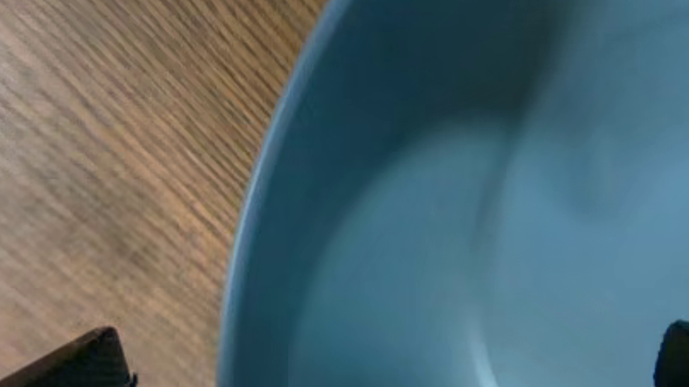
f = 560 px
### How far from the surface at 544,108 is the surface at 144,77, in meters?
0.080 m

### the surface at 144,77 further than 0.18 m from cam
no

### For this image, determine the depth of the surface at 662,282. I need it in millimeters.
119 mm

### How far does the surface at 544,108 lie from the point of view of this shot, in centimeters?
11.1 cm

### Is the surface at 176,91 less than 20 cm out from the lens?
yes

